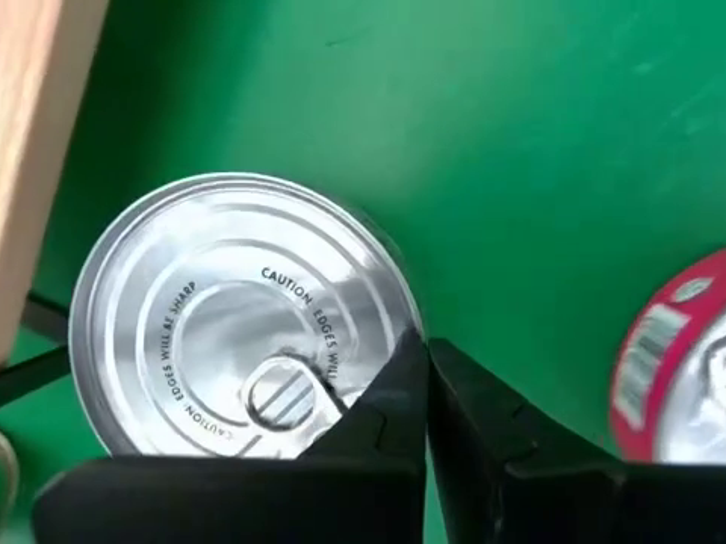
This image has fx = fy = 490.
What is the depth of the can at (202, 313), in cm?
11.5
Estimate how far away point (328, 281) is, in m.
0.11
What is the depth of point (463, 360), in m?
0.09
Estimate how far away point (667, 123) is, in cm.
12.3
